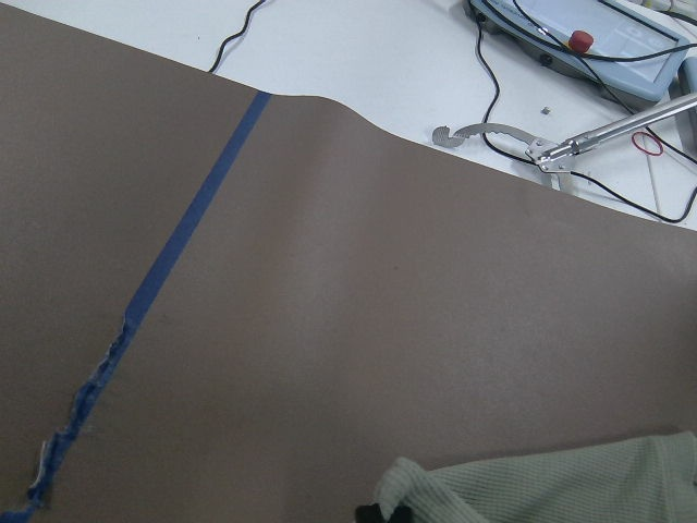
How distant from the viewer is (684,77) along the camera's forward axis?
2.341 feet

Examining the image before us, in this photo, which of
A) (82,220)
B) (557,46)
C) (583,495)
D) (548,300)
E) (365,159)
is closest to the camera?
(583,495)

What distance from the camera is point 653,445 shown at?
0.265 metres

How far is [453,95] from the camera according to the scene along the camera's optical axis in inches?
23.66

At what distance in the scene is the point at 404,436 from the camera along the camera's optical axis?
24.2cm

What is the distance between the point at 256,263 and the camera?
0.281 m

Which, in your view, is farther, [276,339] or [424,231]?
[424,231]

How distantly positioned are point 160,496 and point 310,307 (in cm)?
11.2

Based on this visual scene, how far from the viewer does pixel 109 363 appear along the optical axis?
0.762 feet

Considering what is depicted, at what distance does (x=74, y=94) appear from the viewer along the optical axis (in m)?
0.325

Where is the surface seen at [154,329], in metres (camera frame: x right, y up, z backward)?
(-0.095, -0.032, -0.246)

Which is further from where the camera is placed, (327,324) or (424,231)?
(424,231)

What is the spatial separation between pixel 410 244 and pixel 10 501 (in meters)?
0.230

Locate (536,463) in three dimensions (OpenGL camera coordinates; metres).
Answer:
(0.091, -0.097, -0.246)

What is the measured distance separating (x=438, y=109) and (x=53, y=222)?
17.05 inches

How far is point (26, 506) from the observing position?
19.3cm

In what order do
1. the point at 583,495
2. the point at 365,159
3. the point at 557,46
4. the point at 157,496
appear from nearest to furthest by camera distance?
the point at 157,496
the point at 583,495
the point at 365,159
the point at 557,46

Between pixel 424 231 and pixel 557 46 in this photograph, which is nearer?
pixel 424 231

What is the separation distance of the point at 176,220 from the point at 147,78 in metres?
0.126

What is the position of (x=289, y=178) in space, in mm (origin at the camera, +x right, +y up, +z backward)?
(-38, 55, -323)

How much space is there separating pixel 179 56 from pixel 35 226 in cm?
33.5

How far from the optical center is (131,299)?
25.3 centimetres

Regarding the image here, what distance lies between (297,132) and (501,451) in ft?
0.771
